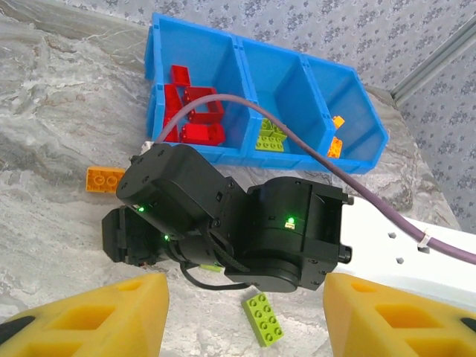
gripper translation to the lime eight-stud brick seen at (263,321) (centimeters)	right 2.7, down 27.7 and forward 20.7
